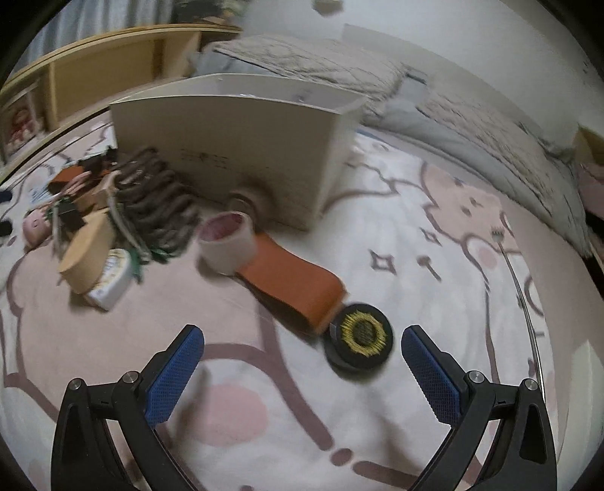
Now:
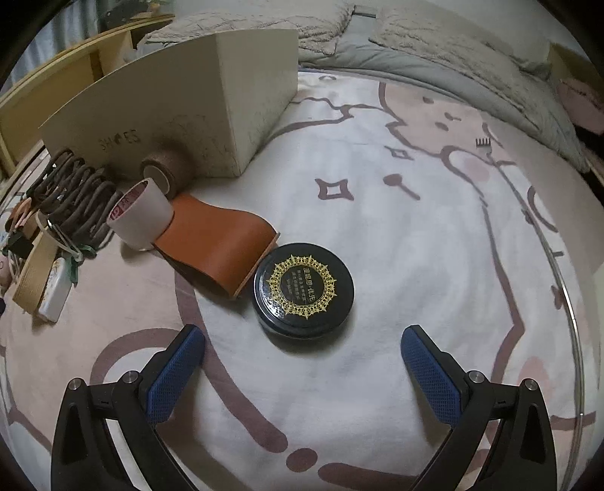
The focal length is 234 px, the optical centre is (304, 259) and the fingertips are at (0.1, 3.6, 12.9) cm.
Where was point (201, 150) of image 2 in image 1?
[285, 200]
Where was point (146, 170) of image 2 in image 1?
[234, 201]
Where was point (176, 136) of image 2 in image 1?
[266, 180]
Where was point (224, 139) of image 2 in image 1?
[309, 199]
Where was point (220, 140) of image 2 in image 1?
[305, 198]
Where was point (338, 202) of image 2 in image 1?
[385, 274]
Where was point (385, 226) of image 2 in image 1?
[416, 298]
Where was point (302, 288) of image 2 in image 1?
[363, 335]
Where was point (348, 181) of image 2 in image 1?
[393, 257]
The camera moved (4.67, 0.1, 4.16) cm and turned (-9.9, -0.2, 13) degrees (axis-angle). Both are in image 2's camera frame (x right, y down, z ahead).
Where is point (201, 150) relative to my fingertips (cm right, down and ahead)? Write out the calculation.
Same point in image 1: (285, 200)
Lens distortion: too large to triangulate
Depth by eye ≈ 15.0 cm
Right of the camera ≈ -7.8 cm
Down from the camera ≈ -8.3 cm
From the fingertips = (right, down, depth) − fingertips = (-7.8, -8.3, 15.0) − (0.1, 3.6, 12.9) = (-7.9, -11.9, 2.1) cm
If I closed now, would that point be between the fingertips? no
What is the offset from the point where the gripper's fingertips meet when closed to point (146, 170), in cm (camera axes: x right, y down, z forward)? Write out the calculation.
Same point in image 1: (234, 201)
Lens distortion: too large to triangulate
Depth by eye ≈ 13.8 cm
Right of the camera ≈ -12.0 cm
Down from the camera ≈ -6.8 cm
From the fingertips = (right, down, depth) − fingertips = (-12.0, -6.8, 13.8) − (0.1, 3.6, 12.9) = (-12.1, -10.4, 0.9) cm
If I closed now, would that point be between the fingertips? no
